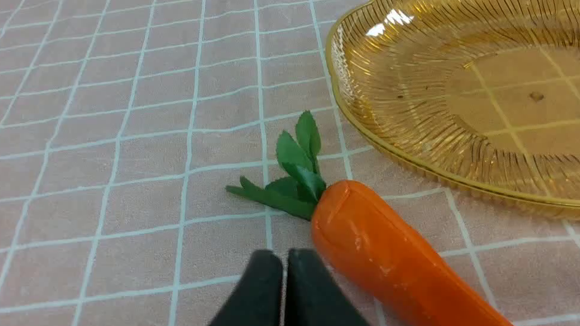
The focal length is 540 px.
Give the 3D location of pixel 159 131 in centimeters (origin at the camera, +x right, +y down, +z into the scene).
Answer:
(-8.7, -2.1, 35.6)

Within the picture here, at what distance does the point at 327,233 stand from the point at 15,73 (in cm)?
33.3

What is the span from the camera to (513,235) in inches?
10.34

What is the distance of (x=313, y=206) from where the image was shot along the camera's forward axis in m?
0.277

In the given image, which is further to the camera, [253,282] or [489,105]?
[489,105]

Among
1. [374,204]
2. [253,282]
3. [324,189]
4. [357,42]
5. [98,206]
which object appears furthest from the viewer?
[357,42]

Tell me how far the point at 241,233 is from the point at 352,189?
2.87 inches

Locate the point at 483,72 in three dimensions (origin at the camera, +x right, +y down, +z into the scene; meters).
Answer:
(0.126, -0.059, 0.357)

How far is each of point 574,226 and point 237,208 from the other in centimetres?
16.7

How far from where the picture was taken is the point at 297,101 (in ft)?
1.184

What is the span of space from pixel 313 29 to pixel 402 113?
0.129m

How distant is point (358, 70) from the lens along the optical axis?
13.80 inches

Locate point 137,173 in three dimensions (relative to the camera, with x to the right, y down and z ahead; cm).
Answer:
(-9.4, 0.6, 32.9)

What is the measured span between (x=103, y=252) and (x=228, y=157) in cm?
9.1

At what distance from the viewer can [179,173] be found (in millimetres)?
325

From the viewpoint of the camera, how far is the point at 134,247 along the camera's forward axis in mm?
286

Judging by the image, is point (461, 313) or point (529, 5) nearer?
point (461, 313)

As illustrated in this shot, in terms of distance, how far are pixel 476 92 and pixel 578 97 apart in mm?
56

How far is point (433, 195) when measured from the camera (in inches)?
11.27

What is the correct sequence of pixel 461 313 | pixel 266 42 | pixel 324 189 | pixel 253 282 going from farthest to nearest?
pixel 266 42 > pixel 324 189 > pixel 461 313 > pixel 253 282

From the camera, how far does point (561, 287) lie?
240 millimetres

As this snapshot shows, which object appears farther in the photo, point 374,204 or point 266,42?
point 266,42

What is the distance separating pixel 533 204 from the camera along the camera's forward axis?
0.252 m
